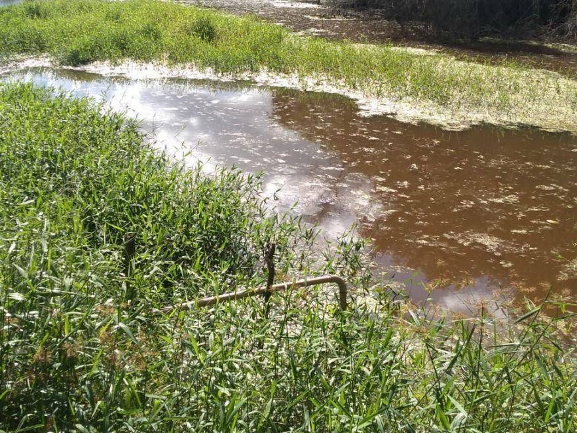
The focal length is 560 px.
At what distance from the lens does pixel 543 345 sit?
2.51 metres

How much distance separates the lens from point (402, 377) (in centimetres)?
242

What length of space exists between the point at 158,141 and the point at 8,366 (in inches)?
186

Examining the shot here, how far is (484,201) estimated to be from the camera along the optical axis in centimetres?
522

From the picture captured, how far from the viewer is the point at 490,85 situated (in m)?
8.72

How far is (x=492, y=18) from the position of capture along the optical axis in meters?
13.9

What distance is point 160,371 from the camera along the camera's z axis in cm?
228

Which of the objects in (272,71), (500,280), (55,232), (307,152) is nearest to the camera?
(55,232)

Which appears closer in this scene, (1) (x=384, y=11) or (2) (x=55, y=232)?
(2) (x=55, y=232)

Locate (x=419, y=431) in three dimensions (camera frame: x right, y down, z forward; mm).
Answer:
(492, 803, 2119)

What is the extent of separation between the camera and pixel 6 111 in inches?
205

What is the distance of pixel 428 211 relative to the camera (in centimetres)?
503

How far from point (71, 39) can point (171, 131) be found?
17.1ft

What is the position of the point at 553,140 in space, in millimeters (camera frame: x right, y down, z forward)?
(3276, -941, 6829)

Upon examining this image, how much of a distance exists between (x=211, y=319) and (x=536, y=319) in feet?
6.40

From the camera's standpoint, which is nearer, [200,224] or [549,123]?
[200,224]

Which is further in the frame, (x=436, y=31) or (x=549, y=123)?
(x=436, y=31)

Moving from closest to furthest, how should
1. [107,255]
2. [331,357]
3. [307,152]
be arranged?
[331,357] → [107,255] → [307,152]

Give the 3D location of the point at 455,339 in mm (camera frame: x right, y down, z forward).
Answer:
(928, 682, 3116)

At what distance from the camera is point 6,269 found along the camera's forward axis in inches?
89.8

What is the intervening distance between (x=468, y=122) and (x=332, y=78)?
268cm

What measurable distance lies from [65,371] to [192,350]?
1.64ft

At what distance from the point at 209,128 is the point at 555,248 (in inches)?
168
